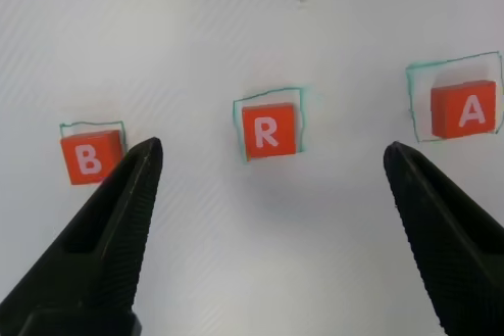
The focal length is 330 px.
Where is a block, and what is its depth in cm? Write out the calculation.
Location: (462, 102)
Edges: (462, 84), (465, 135)
Size in pixels = sqrt((465 - 462)^2 + (135 - 84)^2) = 51 px
True size: about 3.0 cm
Depth = focal length * true size / size in pixels = 330 * 3.0 / 51 = 19.4 cm
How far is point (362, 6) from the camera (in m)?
0.19
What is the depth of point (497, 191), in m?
0.22
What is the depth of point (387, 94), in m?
0.20
